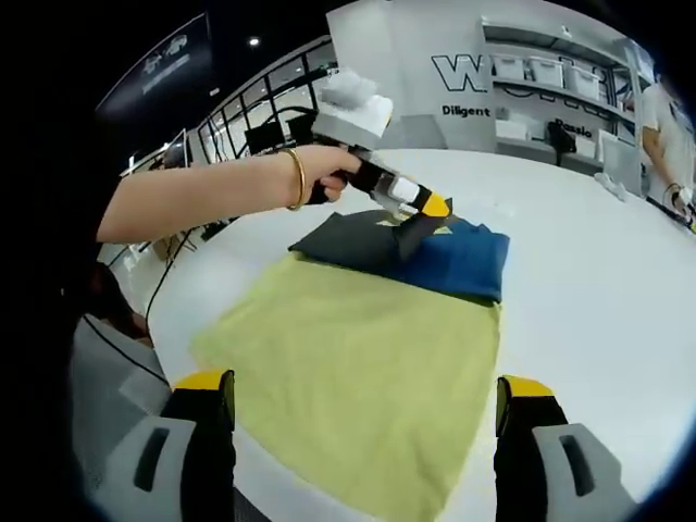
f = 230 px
Give an estimate of the distance between the template at (359, 370) and the garment at (435, 256).
Options: 9.1cm | 19.0cm | 39.9cm
Answer: 19.0cm
The template at (359, 370) — depth?
Options: 20.9cm | 14.2cm
Answer: 20.9cm
So how far away from us is the garment at (435, 256) in this picture?
Options: 15.8cm | 31.2cm | 7.9cm | 61.9cm
Answer: 31.2cm
What is the distance between the camera and the spot at (440, 439)?
Options: 14.1cm | 35.8cm | 8.8cm | 22.5cm
Answer: 14.1cm
Could you estimate how far the spot at (356, 357) is from the camera?
Options: 7.8cm | 37.4cm | 22.2cm | 13.2cm
Answer: 22.2cm
